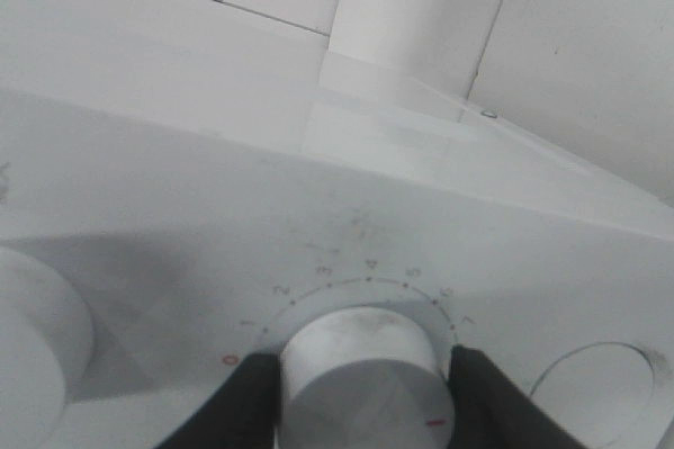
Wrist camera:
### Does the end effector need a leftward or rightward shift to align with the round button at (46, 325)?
left

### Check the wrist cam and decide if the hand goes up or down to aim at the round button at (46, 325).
up

